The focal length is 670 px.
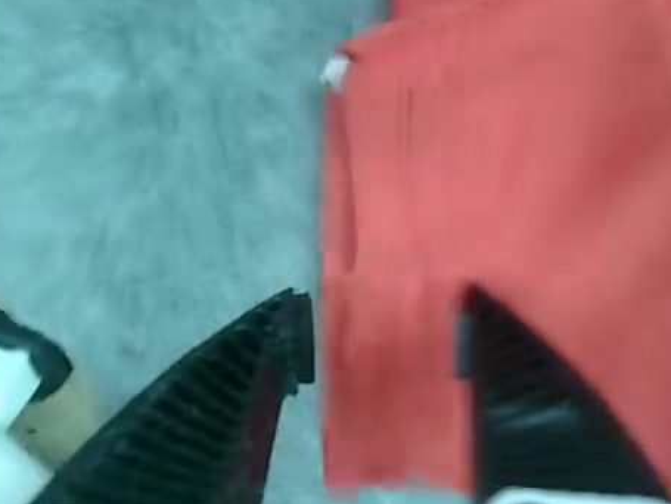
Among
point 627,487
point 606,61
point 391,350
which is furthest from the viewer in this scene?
point 391,350

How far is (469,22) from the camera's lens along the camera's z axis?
11.2 centimetres

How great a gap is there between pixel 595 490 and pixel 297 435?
0.09 m

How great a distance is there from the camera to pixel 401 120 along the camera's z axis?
123mm

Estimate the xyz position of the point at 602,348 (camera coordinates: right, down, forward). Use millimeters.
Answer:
(55, 20, 139)

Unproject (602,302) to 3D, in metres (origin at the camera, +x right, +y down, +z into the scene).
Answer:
(0.054, 0.010, 0.136)

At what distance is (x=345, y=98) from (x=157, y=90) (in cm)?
3.5

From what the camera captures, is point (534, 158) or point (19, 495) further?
point (19, 495)

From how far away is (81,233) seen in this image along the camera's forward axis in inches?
5.54

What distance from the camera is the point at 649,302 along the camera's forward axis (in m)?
0.14

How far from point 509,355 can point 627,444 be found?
0.080 ft

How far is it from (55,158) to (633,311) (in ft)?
0.39

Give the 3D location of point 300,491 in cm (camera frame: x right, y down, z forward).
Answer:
(-0.9, 6.2, 17.7)

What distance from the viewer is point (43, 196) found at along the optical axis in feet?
0.45

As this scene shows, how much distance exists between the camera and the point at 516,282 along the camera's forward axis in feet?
0.45

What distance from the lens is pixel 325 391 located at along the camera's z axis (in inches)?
6.09

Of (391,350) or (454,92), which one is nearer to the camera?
(454,92)

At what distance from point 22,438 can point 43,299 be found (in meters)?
0.05

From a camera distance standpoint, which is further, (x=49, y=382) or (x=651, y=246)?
(x=49, y=382)

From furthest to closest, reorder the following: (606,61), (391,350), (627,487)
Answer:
(391,350) → (606,61) → (627,487)

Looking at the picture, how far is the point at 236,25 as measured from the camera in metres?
0.12

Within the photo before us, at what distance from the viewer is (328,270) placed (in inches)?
5.52

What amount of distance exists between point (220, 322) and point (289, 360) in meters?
0.03
